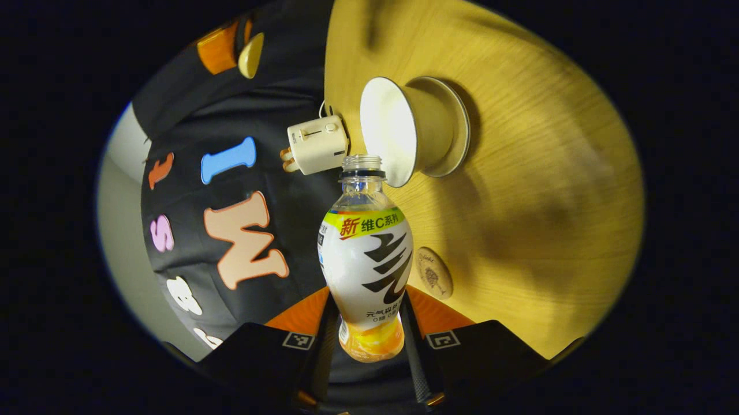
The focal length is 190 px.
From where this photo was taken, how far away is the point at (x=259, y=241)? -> 63 cm
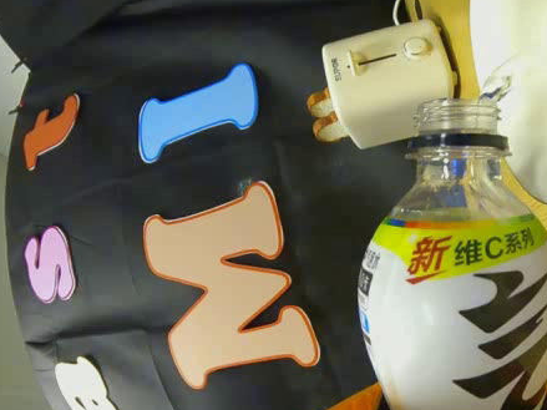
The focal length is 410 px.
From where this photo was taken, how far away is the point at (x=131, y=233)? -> 91 cm
